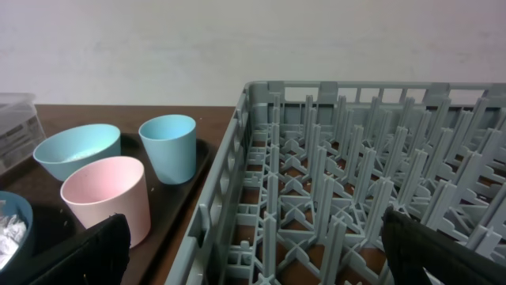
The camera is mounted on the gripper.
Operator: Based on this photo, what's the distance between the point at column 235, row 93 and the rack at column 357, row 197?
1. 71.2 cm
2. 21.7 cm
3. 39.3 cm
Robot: 3
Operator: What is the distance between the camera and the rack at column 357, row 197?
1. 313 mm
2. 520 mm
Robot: 1
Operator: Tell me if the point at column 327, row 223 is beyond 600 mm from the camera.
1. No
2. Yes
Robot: 1
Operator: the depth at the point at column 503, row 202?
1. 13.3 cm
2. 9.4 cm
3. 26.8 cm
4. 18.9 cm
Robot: 3
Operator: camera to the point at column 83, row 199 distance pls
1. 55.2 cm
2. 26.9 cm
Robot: 2
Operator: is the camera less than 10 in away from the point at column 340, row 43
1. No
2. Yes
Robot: 1
